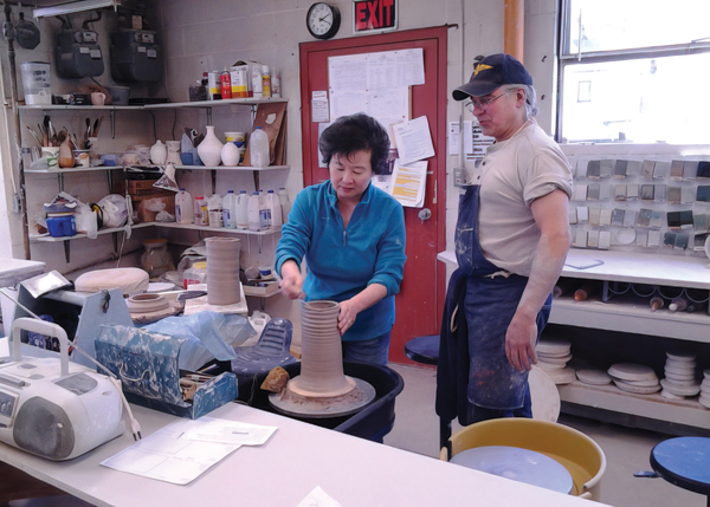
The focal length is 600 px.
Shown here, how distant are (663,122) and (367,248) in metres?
2.20

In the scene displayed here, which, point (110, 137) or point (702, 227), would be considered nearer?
point (702, 227)

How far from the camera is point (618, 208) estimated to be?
340 cm

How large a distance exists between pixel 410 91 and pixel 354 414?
263cm

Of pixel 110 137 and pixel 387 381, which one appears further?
pixel 110 137

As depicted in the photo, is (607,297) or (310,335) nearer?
(310,335)

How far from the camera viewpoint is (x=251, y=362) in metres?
2.07

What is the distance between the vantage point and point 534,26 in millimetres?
3465

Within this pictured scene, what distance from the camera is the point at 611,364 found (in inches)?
139

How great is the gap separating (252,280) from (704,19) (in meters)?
3.22

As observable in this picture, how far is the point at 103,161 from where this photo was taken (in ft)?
14.5

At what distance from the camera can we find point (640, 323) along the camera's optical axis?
2.93m

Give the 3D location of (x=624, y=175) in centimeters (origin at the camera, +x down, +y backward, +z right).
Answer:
(-44, -334, 150)

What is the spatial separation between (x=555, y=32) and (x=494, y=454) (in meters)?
2.76

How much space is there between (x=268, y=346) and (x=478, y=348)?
751mm

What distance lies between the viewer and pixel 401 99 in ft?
12.8

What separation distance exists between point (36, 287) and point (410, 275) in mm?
2573

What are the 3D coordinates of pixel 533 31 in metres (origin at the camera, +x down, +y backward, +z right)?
(-1.29, -3.47, 1.03)

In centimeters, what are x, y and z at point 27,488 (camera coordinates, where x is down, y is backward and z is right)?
(78, -198, -108)

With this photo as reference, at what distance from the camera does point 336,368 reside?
1840mm

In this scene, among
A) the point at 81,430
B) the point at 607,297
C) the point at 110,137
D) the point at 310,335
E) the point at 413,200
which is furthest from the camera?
the point at 110,137

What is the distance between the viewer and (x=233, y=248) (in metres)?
2.68

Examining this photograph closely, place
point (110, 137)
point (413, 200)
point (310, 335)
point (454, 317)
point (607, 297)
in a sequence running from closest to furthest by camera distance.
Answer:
point (310, 335) < point (454, 317) < point (607, 297) < point (413, 200) < point (110, 137)
